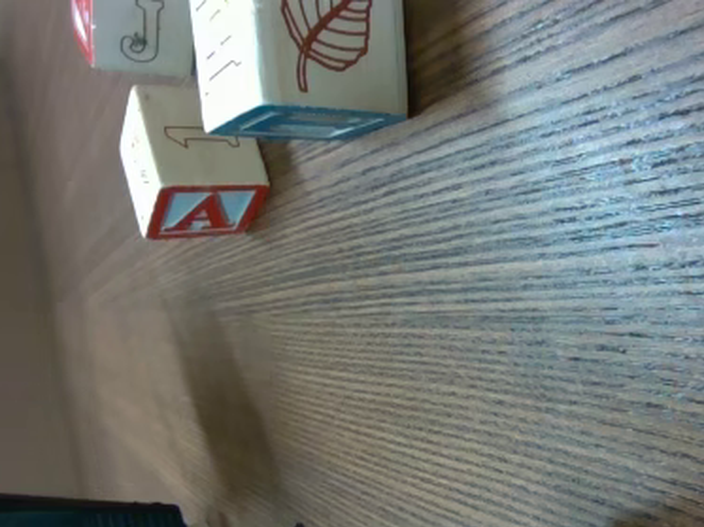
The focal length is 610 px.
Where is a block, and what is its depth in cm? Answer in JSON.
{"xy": [197, 170], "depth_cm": 15.7}
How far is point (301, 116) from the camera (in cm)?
10.9
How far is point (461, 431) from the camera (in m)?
0.118
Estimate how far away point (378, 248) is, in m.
0.130
